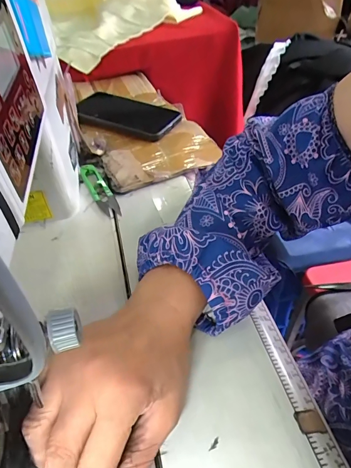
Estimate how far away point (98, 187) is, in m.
0.414
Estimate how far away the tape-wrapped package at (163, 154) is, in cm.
54.8
